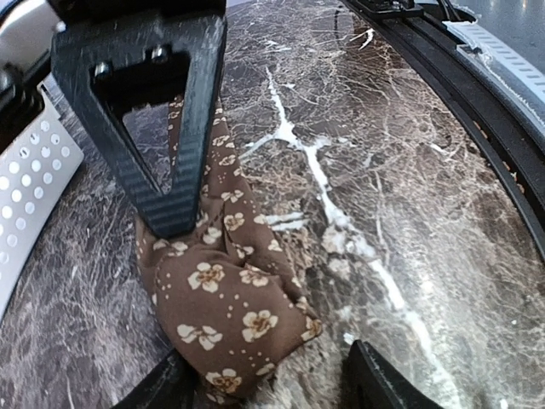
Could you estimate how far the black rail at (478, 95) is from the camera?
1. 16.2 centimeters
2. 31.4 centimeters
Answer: 1.
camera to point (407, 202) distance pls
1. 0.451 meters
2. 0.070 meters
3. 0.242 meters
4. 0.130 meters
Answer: 4.
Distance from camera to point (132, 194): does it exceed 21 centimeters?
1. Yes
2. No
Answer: 2.
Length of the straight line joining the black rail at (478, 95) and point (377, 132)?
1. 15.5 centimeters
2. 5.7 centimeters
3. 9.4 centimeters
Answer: 3.
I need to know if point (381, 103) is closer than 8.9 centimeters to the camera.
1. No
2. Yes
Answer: 1.
